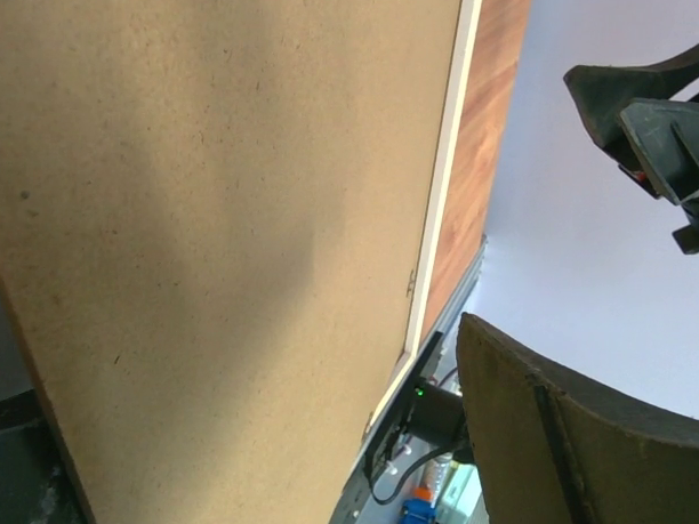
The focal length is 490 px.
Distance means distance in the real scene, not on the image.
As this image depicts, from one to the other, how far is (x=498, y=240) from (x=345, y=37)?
631 mm

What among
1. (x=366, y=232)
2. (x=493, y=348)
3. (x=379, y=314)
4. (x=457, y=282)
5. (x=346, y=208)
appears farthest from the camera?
(x=457, y=282)

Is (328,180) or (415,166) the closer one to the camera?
(328,180)

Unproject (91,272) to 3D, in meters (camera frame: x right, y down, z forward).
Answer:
(-0.054, 0.002, 0.102)

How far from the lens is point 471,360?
13.4cm

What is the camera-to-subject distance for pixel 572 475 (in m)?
0.08

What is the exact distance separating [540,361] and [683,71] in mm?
360

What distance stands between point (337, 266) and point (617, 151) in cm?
26.4

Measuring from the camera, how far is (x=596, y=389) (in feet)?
0.30

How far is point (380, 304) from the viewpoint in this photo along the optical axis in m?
0.34

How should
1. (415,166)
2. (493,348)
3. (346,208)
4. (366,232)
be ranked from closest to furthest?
(493,348) < (346,208) < (366,232) < (415,166)

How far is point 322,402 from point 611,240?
21.86 inches

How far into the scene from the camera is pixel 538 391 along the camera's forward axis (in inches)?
3.60

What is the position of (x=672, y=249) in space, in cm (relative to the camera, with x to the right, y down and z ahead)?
(42.3, -1.6, 65.5)

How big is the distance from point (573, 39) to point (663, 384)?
0.53m

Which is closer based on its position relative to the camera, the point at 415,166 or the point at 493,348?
the point at 493,348

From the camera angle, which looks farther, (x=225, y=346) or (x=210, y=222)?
(x=225, y=346)

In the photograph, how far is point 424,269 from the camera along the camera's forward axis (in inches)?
15.42

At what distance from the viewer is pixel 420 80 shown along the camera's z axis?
0.27 metres

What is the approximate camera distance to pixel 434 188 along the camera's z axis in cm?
36.1

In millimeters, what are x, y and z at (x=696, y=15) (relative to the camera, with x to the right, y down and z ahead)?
(358, -255, 517)

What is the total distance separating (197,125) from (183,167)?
1.1 centimetres

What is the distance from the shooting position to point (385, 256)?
1.033 ft
